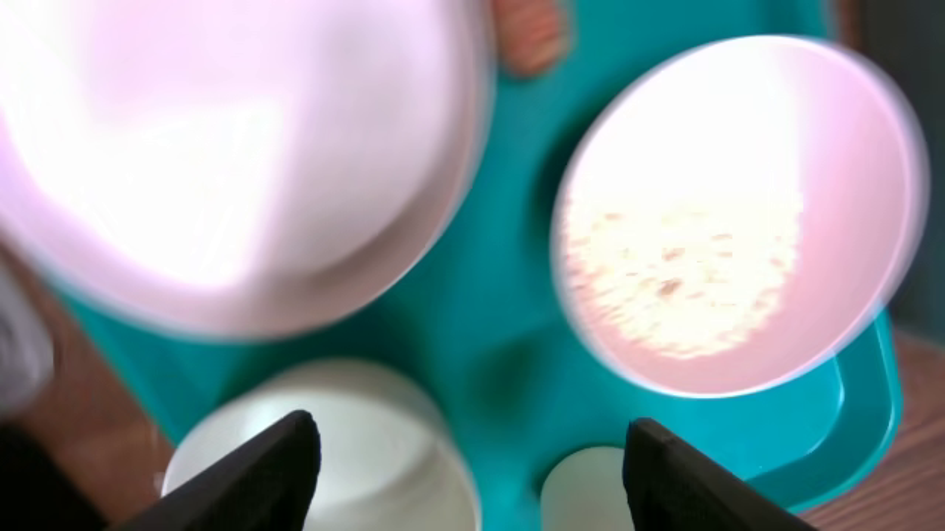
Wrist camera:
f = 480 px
**Estimate the vertical offset, in the gripper's frame, from the end-effector axis to the bowl located at (765, 117). Tell me briefly.**
Approximately 4.7 centimeters up.

**Within 3 centimeters, is the end effector aimed at the teal tray located at (464, 326)? (yes/no)**
No

**Relative to the TCP, is the bowl located at (765, 117) off to the right? (yes/no)**
Yes

**Determine if the end effector, advanced 6 centimeters along its pointing direction, would still be short of the teal tray located at (464, 326). (yes/no)**
Yes

